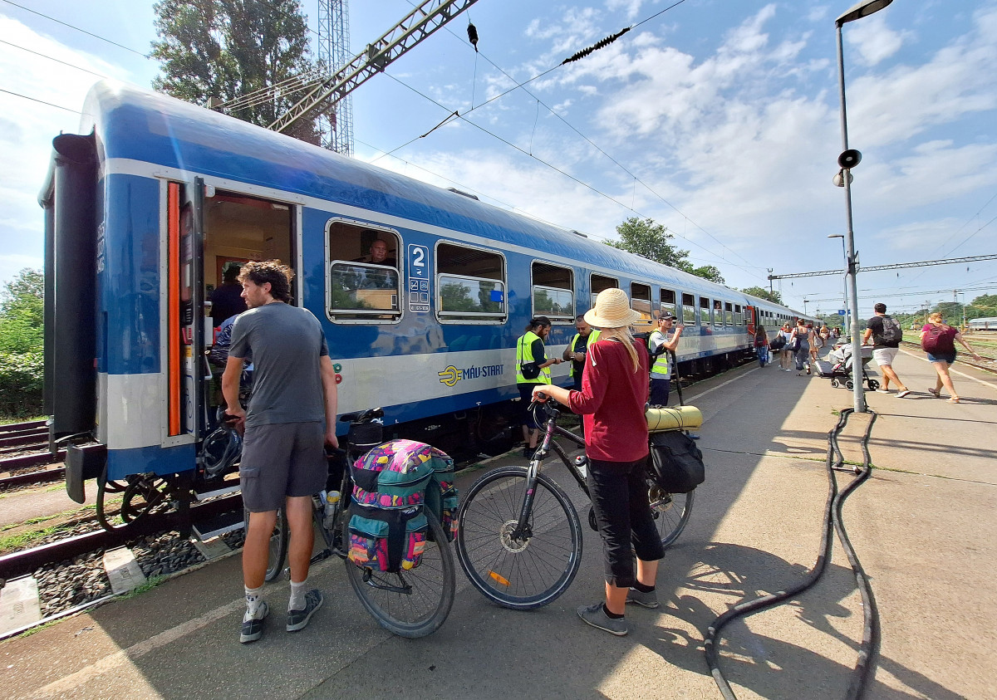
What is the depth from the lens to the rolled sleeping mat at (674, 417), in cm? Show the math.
Opposite edges: (646, 420), (702, 417)
Real span parallel to the image plane ≈ 34.4 cm
Apparent span = √((702 - 646)² + (420 - 417)²) = 56 px
Focal length ≈ 470 px
Depth = focal length · real span / apparent span = 470 · 34.4 / 56 = 288.7 cm
